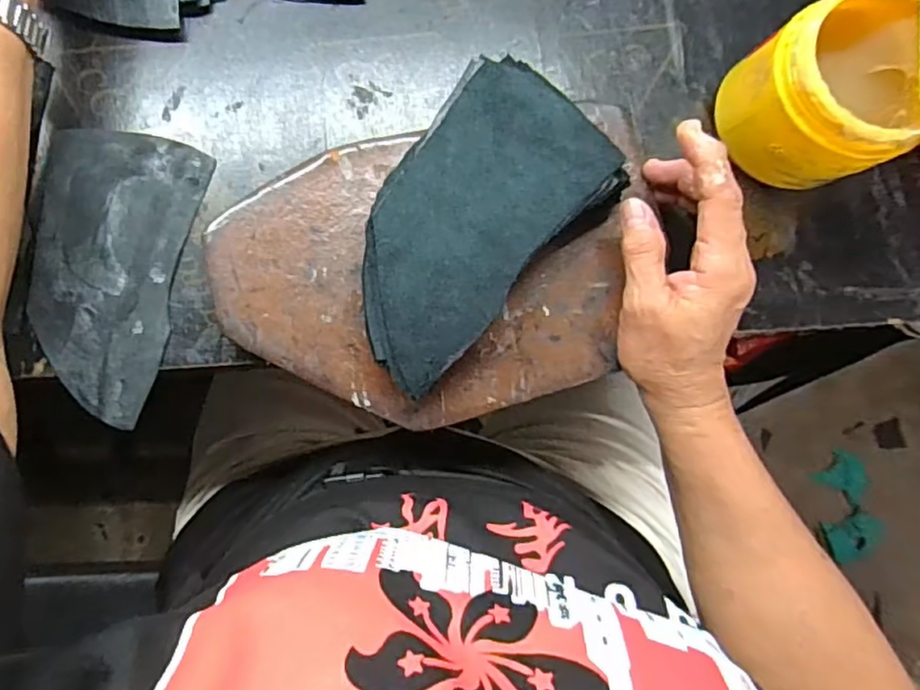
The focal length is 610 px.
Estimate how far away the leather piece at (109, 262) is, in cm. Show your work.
Edge pixels: (164, 137), (90, 414)
Real size ≈ 17.6 cm
Apparent size = √((164 - 90)² + (414 - 137)²) = 287 px
Distance from the camera = focal length × real size / apparent size = 610 × 17.6 / 287 = 37.4 cm
